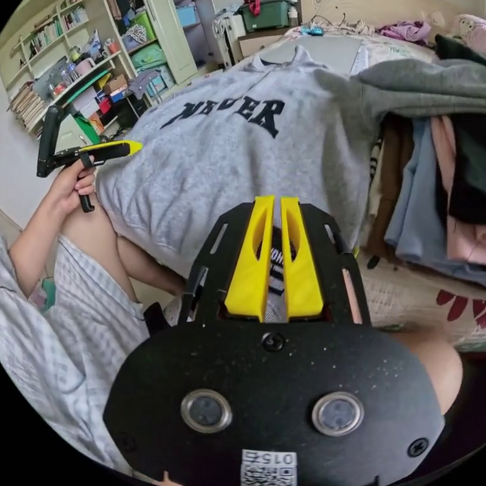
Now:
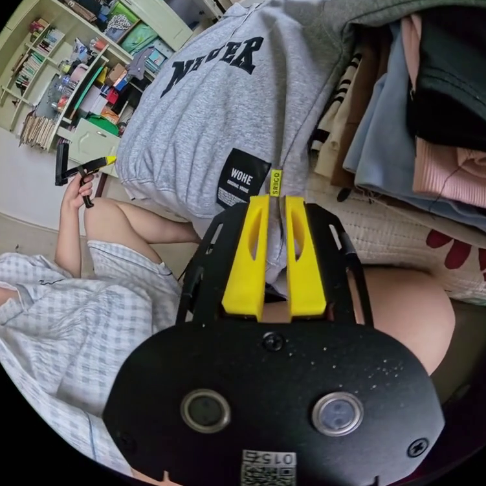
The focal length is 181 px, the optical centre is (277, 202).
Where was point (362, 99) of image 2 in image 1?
[394, 179]
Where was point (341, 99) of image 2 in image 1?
[372, 176]
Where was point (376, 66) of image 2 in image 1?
[399, 151]
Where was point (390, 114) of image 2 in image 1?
[424, 196]
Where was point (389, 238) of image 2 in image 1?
[409, 300]
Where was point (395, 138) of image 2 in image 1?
[429, 216]
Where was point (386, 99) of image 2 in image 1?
[419, 183]
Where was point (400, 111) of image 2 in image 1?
[432, 195]
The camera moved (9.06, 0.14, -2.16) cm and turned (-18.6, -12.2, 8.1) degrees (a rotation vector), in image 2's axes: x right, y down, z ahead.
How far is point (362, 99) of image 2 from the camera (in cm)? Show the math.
In image 1: (394, 179)
Lens distortion: too large to triangulate
Estimated depth ≈ 18.3 cm
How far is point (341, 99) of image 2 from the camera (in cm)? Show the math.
In image 1: (372, 176)
Lens distortion: too large to triangulate
Estimated depth ≈ 20.9 cm
